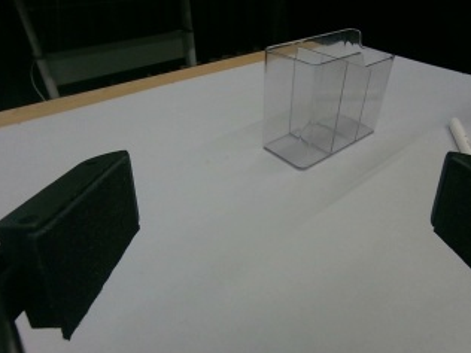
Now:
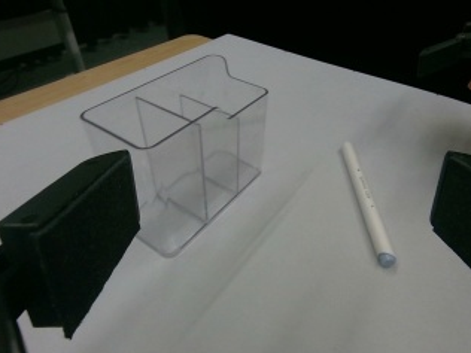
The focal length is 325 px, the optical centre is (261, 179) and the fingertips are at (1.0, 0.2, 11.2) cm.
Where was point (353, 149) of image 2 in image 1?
[461, 123]
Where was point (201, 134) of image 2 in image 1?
[347, 70]
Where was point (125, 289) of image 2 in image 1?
[267, 184]
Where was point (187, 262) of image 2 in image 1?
[314, 176]
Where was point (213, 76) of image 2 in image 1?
[349, 45]
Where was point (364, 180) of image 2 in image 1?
[470, 143]
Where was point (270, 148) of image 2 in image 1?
[381, 118]
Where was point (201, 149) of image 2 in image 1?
[343, 83]
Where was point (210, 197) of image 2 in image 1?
[335, 138]
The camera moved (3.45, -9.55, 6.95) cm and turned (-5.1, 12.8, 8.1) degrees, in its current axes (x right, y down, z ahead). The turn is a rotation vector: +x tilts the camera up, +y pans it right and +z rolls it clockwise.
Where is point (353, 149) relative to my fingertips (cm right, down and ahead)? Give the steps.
In image 1: (461, 123)
Lens distortion: small
Corrected for the turn = (461, 123) rotated by (5.1, -12.8, -8.1) degrees = (364, 79)
Parallax in y = 79 − 149 = -70 px
Pixels from centre = 79 − 179 = -100 px
Depth = (focal length × move down − pixels from centre × move ahead) ÷ parallax = (325 × (-9.55) − (-100) × 6.95) ÷ (-70) = (-3103.75 − (-695)) ÷ (-70) = -2408.75 ÷ (-70) = 34.4 cm
Right of the camera ≈ 9.9 cm
Down from the camera ≈ -3.1 cm
Offset = (right, down, depth) − fingertips = (9.9, -3.1, 34.4) − (1.0, 0.2, 11.2) = (8.9, -3.3, 23.2) cm
Between the fingers? no
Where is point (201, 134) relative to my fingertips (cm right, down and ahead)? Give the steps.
In image 1: (347, 70)
Lens distortion: small
Corrected for the turn = (347, 70) rotated by (5.1, -12.8, -8.1) degrees = (256, 34)
Parallax in y = 34 − 134 = -100 px
Pixels from centre = 34 − 179 = -145 px
Depth = (focal length × move down − pixels from centre × move ahead) ÷ parallax = (325 × (-9.55) − (-145) × 6.95) ÷ (-100) = (-3103.75 − (-1007.75)) ÷ (-100) = -2096 ÷ (-100) = 21.0 cm
Right of the camera = (x − centre x) × depth ÷ focal length = (201 − 261) × 21.0 ÷ 325 = -3.9 cm
Down from the camera = (y − centre y) × depth ÷ focal length = (134 − 179) × 21.0 ÷ 325 = -2.9 cm
Offset = (right, down, depth) − fingertips = (-3.9, -2.9, 21.0) − (1.0, 0.2, 11.2) = (-4.9, -3.1, 9.8) cm
Between the fingers? no
